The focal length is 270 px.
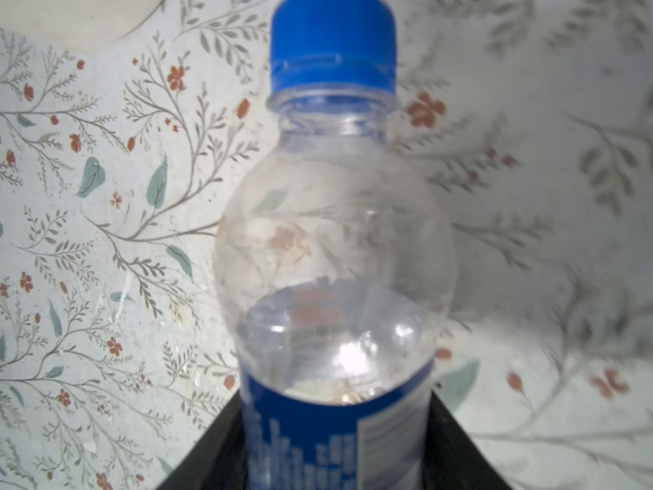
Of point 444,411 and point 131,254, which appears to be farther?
point 131,254

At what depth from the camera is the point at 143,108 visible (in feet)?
0.552

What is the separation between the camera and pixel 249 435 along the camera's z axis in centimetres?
6.7

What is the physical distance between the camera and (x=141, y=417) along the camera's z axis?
21.2cm

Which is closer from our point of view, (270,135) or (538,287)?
(538,287)

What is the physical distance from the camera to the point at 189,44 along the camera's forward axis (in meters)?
0.150

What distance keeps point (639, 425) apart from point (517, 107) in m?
0.127

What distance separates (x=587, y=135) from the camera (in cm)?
9.7

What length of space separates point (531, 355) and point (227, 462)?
121 millimetres

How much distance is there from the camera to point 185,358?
18.7cm

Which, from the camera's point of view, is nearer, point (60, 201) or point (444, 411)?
point (444, 411)

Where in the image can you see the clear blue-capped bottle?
[334, 238]

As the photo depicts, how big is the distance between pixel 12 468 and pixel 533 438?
0.464m

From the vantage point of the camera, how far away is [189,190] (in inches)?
6.52

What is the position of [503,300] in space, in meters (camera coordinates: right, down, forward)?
(0.076, 0.022, 0.115)

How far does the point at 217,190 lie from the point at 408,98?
0.111 metres

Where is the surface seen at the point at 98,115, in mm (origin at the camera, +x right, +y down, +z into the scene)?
(-147, -79, 182)

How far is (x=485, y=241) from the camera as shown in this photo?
0.115 meters
